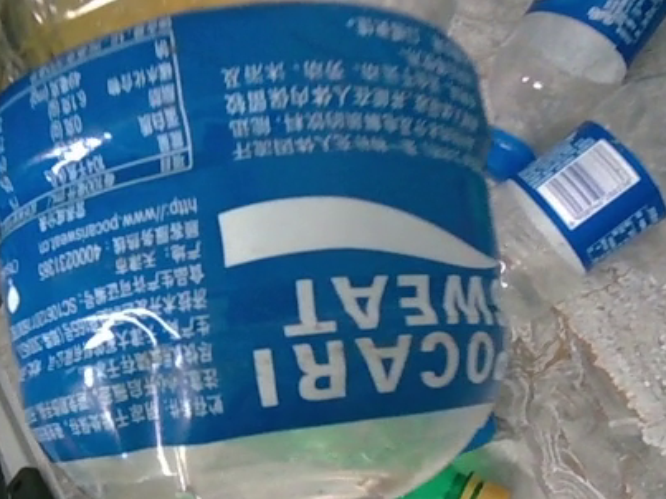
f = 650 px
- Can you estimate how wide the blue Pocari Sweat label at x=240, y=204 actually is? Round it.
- 0.06 metres or so.
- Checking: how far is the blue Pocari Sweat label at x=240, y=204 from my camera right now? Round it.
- I'd say 0.07 metres.
